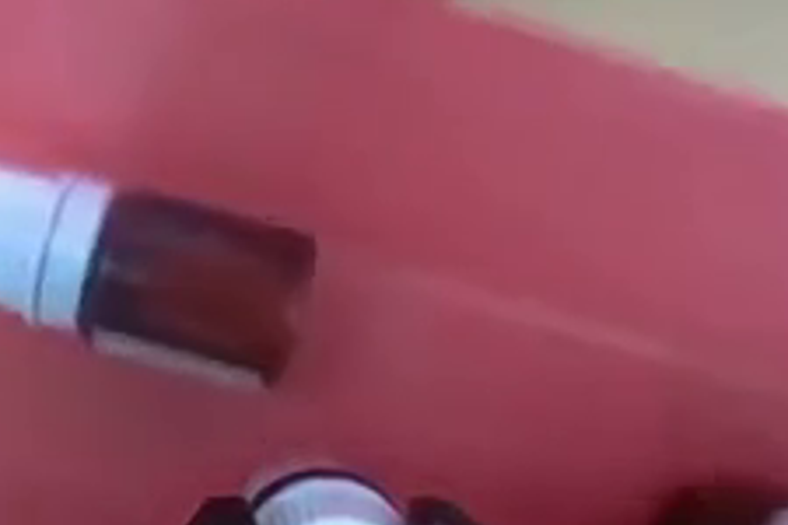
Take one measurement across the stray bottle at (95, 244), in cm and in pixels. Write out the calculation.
Real size ≈ 1.6 cm
Edges: (75, 330), (109, 187)
Apparent size = √((109 − 75)² + (330 − 187)²) = 147 px
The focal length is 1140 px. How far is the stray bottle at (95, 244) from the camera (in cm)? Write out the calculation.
Depth = focal length × real size ÷ apparent size = 1140 × 1.6 ÷ 147 = 12.4 cm
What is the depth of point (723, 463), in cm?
14.5
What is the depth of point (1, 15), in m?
0.104
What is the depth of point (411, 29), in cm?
8.7
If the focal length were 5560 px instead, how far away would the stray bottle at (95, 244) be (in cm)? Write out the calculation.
Depth = focal length × real size ÷ apparent size = 5560 × 1.6 ÷ 147 = 60.5 cm
